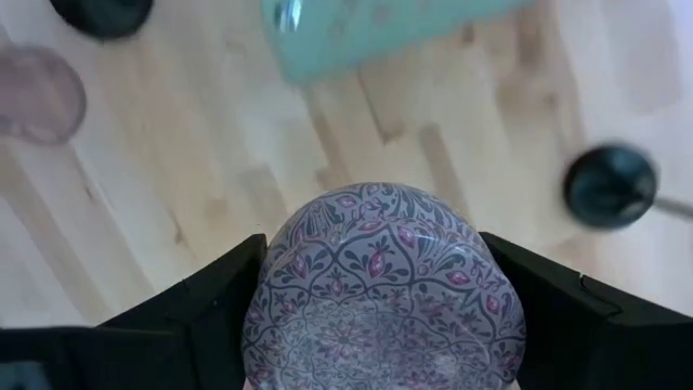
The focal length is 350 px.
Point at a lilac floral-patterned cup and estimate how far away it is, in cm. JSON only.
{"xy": [386, 309], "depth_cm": 7.4}
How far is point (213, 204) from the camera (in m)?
0.281
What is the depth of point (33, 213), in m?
0.283
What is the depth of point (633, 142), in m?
0.267
